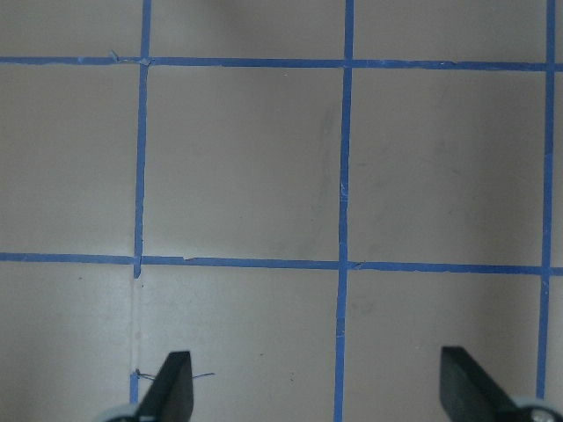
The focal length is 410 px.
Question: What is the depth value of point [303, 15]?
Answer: That's 48.0 centimeters.

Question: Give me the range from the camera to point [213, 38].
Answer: Around 48.3 centimeters.

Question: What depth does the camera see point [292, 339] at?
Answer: Estimated at 48.8 centimeters.

